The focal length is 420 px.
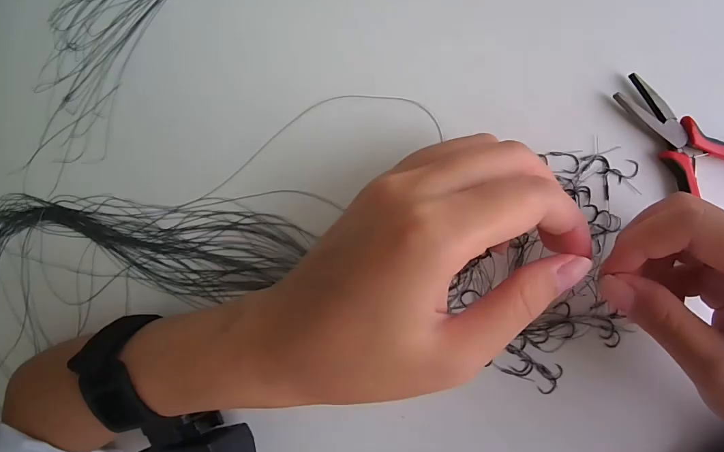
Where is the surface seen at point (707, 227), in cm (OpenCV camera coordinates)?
(11.0, 0.2, 10.1)

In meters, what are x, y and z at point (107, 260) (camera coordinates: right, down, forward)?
(-0.148, 0.021, 0.209)

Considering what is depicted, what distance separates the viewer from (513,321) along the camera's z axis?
12.1 cm

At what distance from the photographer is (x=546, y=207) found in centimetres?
11.9

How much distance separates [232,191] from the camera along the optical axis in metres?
0.197

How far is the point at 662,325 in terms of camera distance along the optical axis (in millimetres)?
113

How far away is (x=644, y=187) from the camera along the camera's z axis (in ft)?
0.540

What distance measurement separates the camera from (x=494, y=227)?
0.113 meters

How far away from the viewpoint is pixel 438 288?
0.375ft

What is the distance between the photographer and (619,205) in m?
0.167

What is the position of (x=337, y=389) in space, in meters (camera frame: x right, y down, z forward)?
(-0.009, 0.052, 0.128)

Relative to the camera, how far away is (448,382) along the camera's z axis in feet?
0.401
